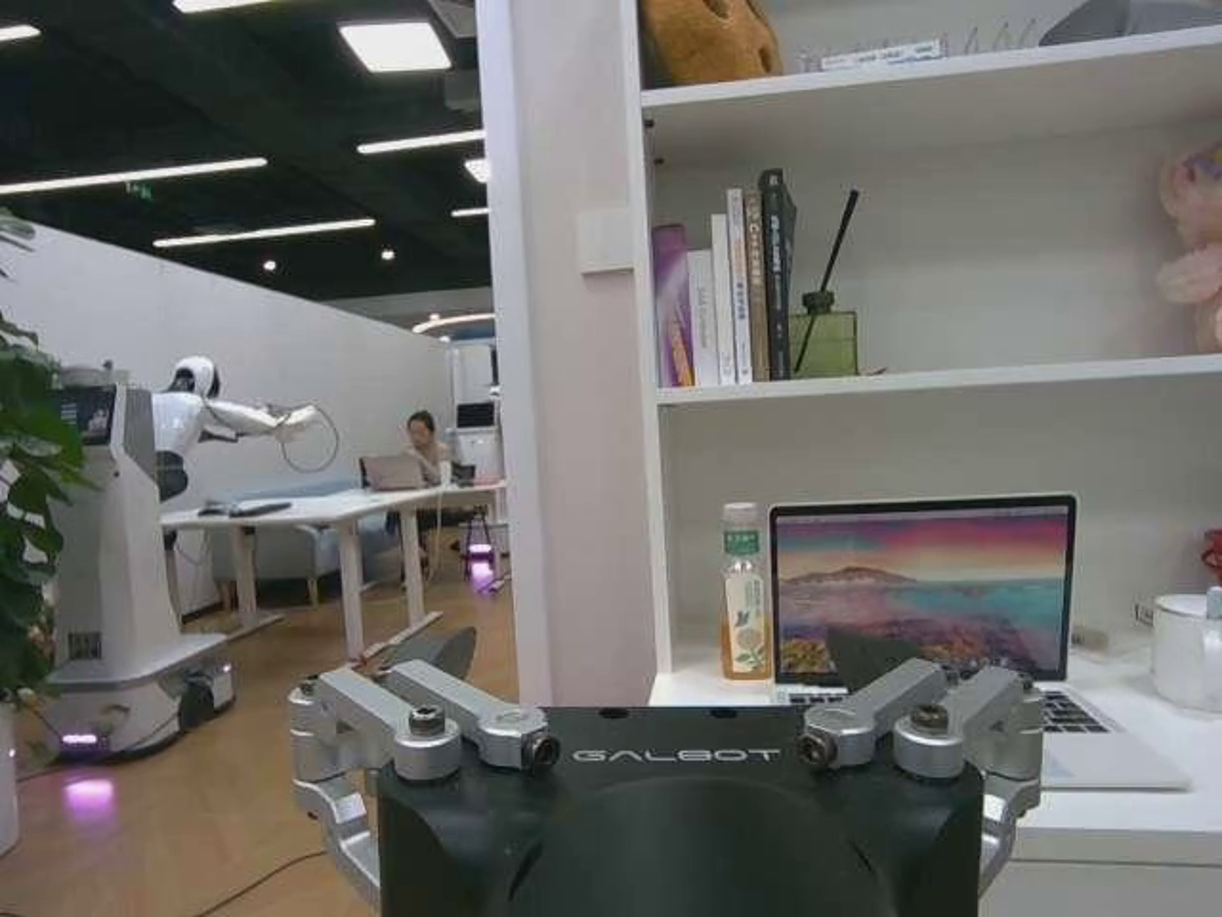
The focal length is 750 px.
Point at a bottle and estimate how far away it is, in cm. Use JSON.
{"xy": [743, 595], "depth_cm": 85.7}
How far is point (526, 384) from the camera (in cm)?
114.7
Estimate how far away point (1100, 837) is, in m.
0.528
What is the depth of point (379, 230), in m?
6.396
